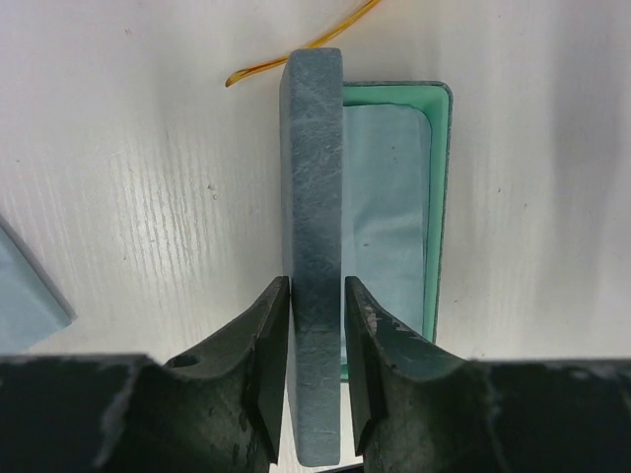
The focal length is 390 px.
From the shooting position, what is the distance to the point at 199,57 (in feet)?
0.611

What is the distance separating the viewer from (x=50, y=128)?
0.182 metres

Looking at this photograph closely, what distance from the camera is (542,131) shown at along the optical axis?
224 millimetres

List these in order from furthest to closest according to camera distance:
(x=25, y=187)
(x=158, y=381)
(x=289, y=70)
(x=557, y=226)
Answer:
(x=557, y=226) > (x=25, y=187) > (x=289, y=70) > (x=158, y=381)

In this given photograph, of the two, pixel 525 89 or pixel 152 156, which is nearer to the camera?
pixel 152 156

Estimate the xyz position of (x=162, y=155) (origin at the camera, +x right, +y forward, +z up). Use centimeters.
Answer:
(-8.0, 19.3, 4.1)

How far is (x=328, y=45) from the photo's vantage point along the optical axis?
0.639ft

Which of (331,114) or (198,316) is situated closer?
(331,114)

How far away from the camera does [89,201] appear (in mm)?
192

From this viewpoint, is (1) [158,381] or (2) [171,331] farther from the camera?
(2) [171,331]

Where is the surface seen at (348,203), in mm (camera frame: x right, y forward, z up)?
(15, 213, 18)

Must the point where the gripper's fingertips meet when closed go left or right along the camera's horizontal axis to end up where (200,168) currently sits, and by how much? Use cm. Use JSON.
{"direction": "left", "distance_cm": 6.0}

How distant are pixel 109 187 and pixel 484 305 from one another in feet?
0.742

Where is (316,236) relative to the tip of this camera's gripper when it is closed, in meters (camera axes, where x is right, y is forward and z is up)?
(0.001, -0.018, 0.019)

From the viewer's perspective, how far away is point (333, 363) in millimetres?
141

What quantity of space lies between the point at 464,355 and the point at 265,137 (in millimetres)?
183

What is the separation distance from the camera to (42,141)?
18.2cm

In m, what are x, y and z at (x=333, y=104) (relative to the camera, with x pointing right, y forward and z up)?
(0.004, 0.124, 0.042)

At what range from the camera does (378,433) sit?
0.225ft

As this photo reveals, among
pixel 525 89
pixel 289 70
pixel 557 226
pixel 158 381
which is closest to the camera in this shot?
pixel 158 381

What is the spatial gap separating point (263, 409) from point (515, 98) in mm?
216

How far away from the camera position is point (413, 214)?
0.221 m

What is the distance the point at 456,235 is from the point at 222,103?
0.151 metres

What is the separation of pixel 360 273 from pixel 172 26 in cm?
15.9

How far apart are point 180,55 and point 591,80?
0.750 feet

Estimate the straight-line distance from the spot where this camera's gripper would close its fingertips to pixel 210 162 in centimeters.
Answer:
9.2

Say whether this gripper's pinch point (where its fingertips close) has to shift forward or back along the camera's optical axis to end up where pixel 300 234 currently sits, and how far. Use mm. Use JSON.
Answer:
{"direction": "back", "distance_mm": 19}
